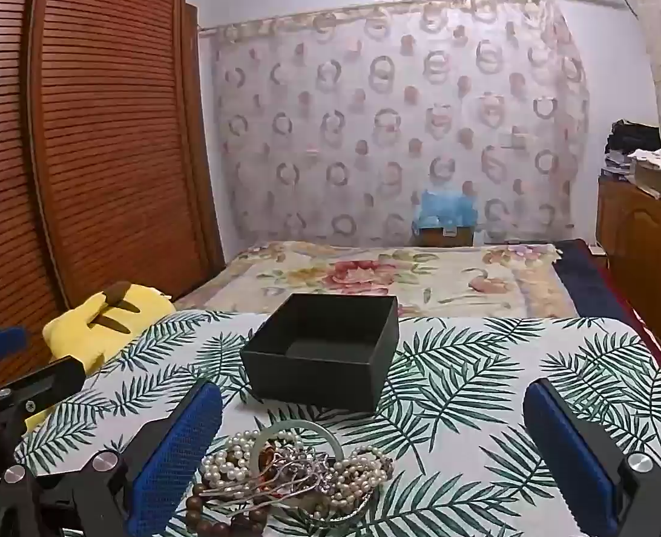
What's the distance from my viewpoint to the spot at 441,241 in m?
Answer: 1.97 metres.
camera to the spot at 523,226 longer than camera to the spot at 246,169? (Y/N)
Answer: N.
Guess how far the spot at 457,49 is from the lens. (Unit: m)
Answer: 1.81 metres.
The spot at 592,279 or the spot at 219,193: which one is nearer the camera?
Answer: The spot at 592,279.
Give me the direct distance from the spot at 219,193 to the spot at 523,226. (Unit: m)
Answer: 1.98 metres.
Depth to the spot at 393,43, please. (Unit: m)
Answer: 1.89 metres.
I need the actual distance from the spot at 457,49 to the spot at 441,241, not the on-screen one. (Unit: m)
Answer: 1.15 metres.
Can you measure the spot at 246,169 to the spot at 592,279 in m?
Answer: 2.09 metres.
